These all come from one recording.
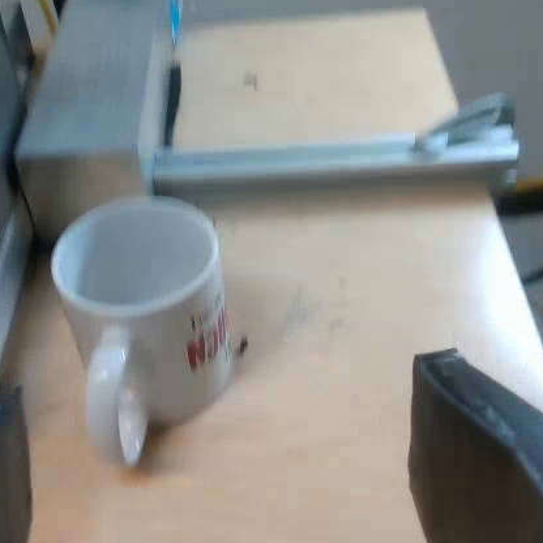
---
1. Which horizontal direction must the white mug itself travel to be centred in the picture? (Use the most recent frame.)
Right
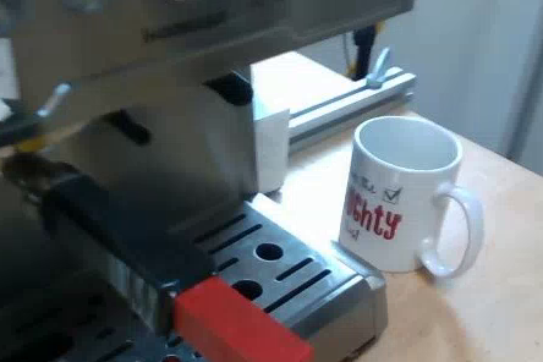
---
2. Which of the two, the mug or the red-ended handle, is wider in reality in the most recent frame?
The mug
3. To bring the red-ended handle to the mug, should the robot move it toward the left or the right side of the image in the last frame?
Right
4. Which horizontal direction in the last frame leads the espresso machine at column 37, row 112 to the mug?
Right
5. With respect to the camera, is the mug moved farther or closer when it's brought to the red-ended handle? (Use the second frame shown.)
Closer
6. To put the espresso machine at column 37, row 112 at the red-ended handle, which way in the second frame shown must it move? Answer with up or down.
Down
